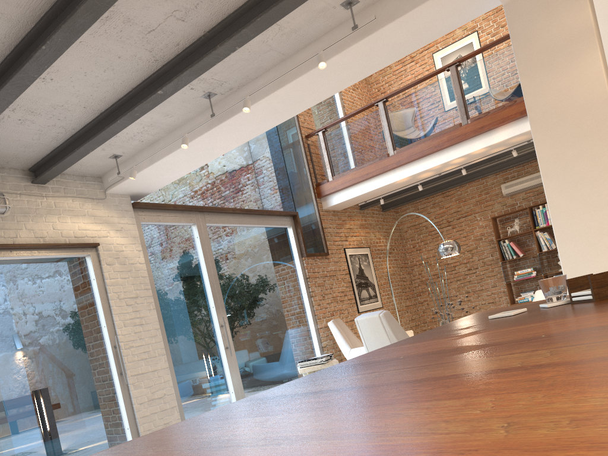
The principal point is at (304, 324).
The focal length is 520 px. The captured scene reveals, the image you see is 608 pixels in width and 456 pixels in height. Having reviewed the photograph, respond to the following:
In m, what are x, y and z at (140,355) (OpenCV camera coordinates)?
(-1.74, 0.33, 5.51)

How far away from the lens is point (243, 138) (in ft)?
16.0

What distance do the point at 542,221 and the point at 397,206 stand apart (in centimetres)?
269

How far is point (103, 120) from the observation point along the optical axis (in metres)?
4.20

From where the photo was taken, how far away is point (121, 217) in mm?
5625

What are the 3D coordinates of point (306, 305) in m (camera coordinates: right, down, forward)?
(0.04, -0.30, 8.15)

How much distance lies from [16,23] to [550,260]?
905 centimetres

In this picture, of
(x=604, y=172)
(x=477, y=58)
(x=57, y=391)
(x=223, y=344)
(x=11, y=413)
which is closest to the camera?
(x=604, y=172)

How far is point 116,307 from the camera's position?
539 centimetres

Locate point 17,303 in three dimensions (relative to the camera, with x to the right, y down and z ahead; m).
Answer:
(-2.60, -0.19, 4.70)

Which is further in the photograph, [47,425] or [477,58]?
[477,58]

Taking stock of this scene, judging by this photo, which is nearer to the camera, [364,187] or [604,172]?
[604,172]

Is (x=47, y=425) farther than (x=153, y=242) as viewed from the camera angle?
No

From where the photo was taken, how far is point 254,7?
3187 millimetres

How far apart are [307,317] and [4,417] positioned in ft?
15.1

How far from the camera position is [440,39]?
33.2 feet

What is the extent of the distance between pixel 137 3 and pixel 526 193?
8.38 m

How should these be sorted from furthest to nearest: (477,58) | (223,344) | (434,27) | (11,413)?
1. (477,58)
2. (223,344)
3. (11,413)
4. (434,27)

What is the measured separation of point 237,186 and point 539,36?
18.2ft

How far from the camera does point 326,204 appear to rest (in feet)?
28.9

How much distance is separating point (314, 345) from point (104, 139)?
4.64 meters

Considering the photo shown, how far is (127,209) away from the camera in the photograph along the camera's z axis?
5.71m

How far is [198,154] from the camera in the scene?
502cm
